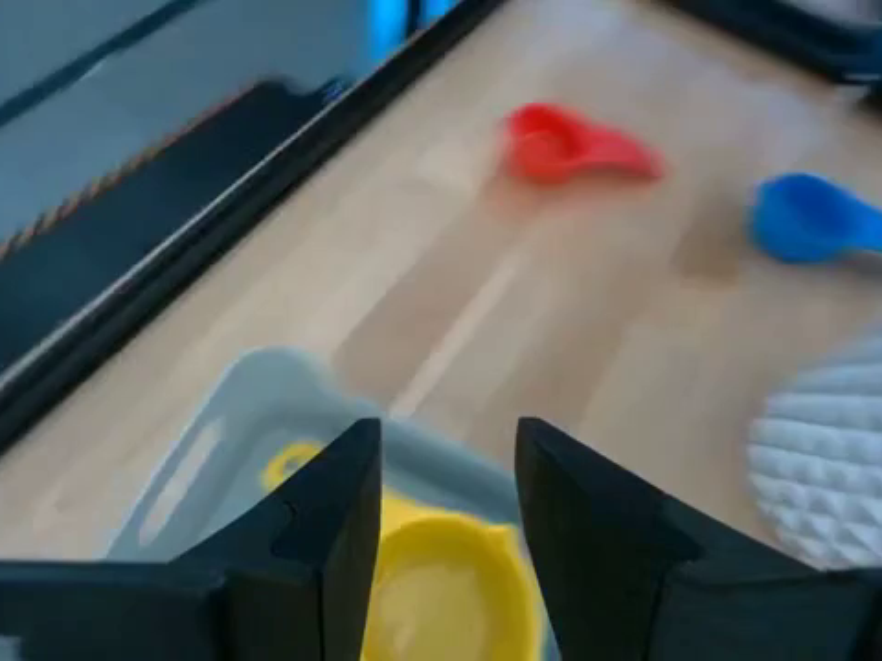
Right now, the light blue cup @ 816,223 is 448 millimeters from the gripper tips.
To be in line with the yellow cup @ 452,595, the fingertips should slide 18 millimeters right.
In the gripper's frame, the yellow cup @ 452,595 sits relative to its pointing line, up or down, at 150 millimeters down.
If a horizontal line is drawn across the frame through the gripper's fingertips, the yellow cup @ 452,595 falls below it.
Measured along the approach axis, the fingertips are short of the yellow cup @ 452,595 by 120 millimeters.
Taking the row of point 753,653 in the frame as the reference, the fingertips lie above it.
